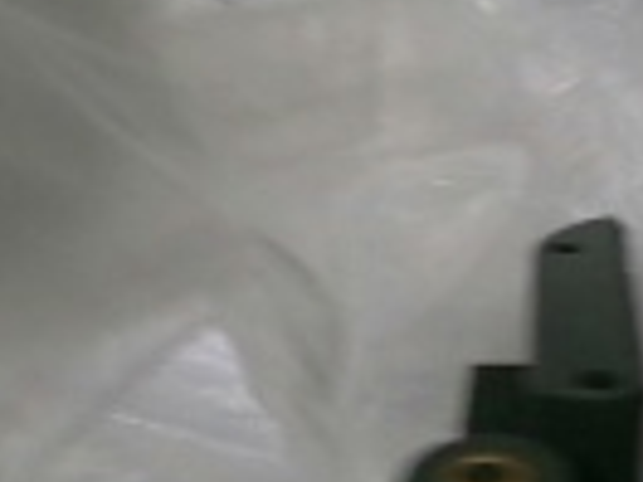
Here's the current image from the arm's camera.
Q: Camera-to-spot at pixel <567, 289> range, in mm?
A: 86 millimetres
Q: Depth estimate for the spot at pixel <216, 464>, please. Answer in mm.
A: 99 millimetres
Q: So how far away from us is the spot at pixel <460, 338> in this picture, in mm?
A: 100 millimetres
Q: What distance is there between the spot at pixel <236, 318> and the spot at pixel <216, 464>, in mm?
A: 14 millimetres
